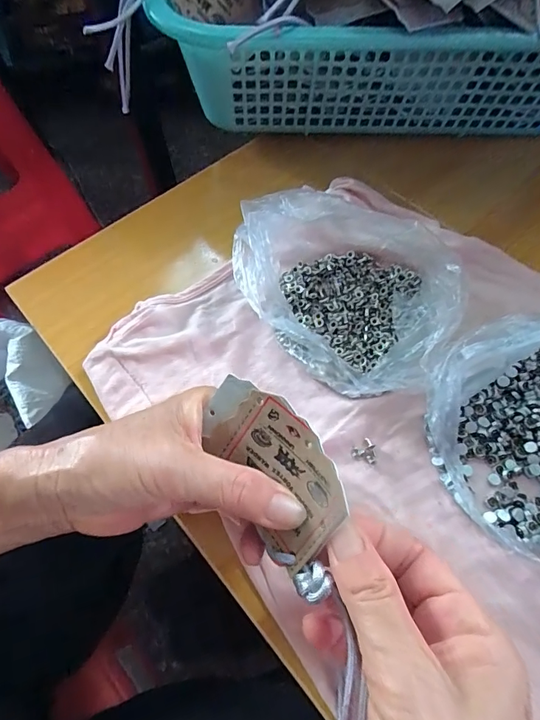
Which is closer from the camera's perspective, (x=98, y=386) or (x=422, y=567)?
(x=422, y=567)

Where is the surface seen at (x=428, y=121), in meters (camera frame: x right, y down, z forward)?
(0.136, -0.205, 0.357)

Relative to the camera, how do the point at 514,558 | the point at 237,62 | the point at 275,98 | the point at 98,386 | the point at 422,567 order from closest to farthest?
the point at 422,567
the point at 514,558
the point at 98,386
the point at 237,62
the point at 275,98

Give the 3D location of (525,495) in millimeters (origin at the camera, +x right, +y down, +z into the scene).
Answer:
(144, 76, 234)

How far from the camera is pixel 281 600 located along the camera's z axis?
0.215m

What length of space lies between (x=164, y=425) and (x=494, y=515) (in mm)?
184

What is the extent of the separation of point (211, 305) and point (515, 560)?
24.2cm

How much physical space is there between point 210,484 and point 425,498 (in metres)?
0.132

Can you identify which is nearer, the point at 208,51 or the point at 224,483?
the point at 224,483

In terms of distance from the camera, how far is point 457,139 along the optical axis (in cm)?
37.5

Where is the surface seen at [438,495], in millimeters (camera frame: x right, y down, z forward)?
(96, 78, 238)

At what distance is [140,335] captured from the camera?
0.933ft

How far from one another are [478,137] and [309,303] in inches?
9.39

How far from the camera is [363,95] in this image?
1.089ft

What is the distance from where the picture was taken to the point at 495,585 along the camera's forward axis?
21.6 centimetres

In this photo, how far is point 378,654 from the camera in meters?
0.138

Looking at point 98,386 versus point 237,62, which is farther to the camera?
point 237,62

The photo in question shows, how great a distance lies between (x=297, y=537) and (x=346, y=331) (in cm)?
14.6

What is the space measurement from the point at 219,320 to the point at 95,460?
140mm

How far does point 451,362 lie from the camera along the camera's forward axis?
237 millimetres

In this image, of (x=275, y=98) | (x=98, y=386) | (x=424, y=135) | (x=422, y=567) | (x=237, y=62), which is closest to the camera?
(x=422, y=567)

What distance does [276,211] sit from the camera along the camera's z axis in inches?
11.07

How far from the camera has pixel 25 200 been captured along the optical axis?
0.735m
